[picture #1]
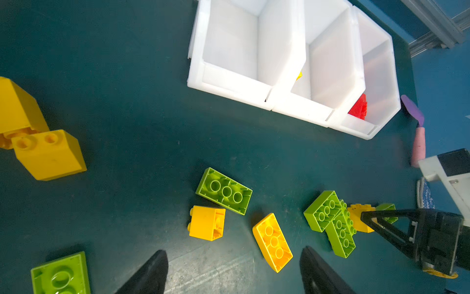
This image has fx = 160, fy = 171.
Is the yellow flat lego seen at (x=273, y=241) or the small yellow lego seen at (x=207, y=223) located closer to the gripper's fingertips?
the small yellow lego
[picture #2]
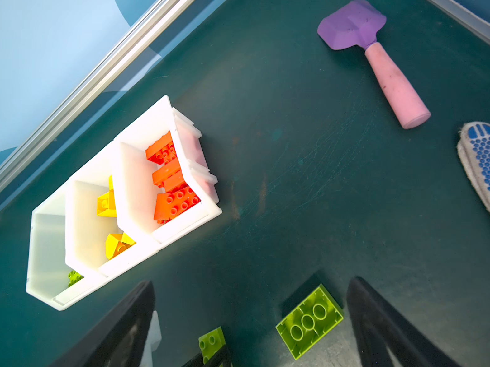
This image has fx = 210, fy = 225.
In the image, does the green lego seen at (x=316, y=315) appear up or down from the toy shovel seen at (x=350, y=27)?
down
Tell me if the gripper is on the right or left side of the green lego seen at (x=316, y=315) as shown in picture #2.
left
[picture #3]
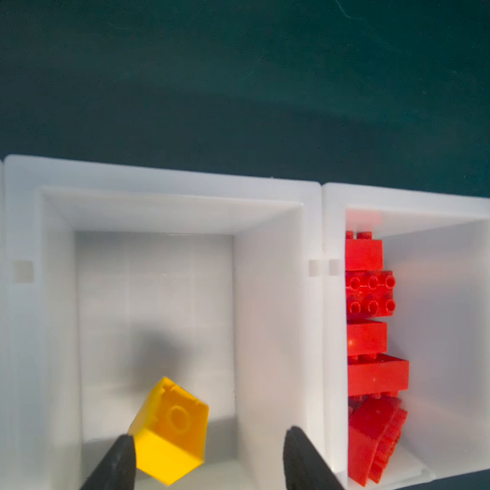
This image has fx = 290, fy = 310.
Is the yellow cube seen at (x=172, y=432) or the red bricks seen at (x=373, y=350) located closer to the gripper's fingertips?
the yellow cube
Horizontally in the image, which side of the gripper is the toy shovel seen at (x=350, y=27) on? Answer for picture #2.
right
